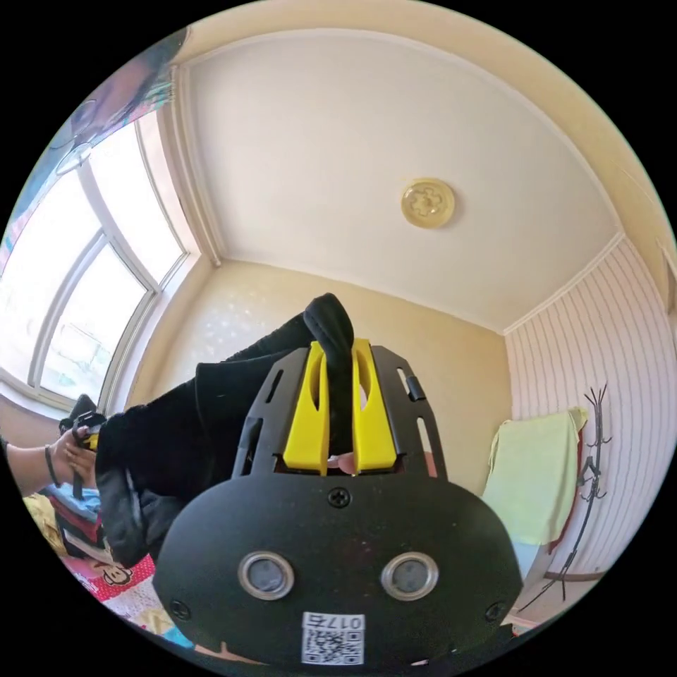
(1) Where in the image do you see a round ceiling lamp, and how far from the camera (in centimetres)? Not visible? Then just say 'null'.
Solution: (428, 202), 111 centimeters
